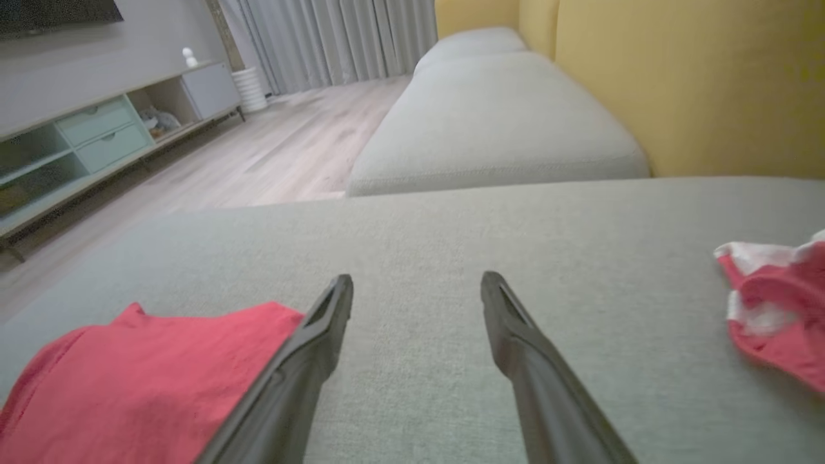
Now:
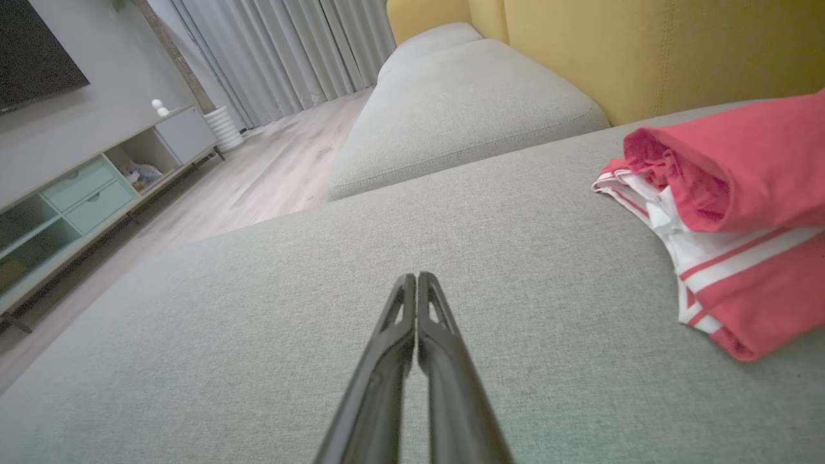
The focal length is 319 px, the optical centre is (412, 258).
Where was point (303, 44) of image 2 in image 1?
[344, 19]
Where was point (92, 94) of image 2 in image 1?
[123, 31]
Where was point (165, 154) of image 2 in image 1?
[187, 105]
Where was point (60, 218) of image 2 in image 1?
[72, 152]
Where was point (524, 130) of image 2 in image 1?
[563, 160]
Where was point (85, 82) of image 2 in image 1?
[118, 18]
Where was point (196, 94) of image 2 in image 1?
[228, 50]
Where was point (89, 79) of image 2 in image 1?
[123, 15]
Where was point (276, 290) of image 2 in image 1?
[291, 290]
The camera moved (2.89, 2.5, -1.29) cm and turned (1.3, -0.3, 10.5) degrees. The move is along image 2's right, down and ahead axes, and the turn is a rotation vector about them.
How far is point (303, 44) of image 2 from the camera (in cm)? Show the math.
Match in image 1: (344, 19)
Lens distortion: small
Without the rotation = (344, 19) rotated by (-1.3, 0.3, -10.5) degrees = (306, 46)
Shift in x = 306 - 303 = 3 px, too small to triangulate
Depth by eye ≈ 310.0 cm
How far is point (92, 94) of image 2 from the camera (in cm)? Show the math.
Match in image 1: (123, 31)
Lens distortion: too large to triangulate
Depth by eye ≈ 209.0 cm
